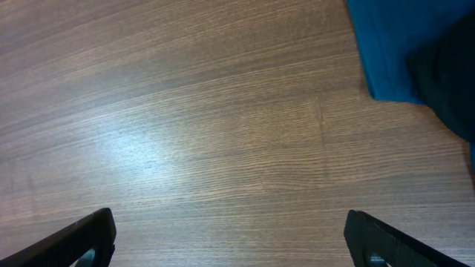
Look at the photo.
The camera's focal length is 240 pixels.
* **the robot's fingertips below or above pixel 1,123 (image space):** Below.
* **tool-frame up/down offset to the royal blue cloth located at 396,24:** 7.1 centimetres up.
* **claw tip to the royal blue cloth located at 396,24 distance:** 28.2 centimetres.
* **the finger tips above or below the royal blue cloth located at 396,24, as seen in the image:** Below.
